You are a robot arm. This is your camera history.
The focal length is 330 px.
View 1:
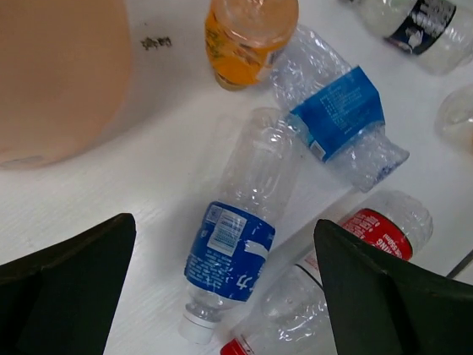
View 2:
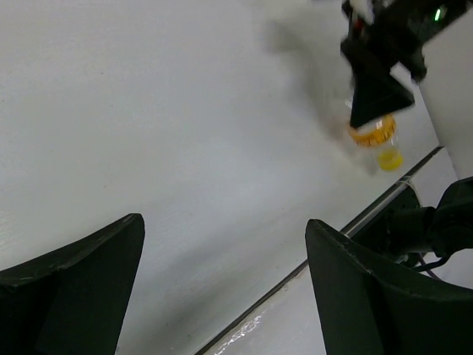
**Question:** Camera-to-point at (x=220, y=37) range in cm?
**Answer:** The camera is 37.8 centimetres from the point at (x=220, y=37).

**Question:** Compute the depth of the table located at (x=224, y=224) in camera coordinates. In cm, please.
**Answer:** Close to 32.9 centimetres.

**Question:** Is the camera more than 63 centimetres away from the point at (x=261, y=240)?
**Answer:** no

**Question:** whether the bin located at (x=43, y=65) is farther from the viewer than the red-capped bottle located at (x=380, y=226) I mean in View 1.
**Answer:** no

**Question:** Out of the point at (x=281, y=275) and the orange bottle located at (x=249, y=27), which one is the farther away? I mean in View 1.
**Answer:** The point at (x=281, y=275) sits farther back.

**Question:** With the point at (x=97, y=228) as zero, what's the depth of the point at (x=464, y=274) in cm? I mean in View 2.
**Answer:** 35.6 centimetres farther.

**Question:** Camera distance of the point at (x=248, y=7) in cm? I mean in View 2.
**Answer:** Around 41.7 centimetres.

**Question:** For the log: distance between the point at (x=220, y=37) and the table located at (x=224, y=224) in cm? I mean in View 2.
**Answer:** 21.1 centimetres

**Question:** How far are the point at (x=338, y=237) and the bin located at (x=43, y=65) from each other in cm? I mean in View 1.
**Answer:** Looks like 17.2 centimetres.

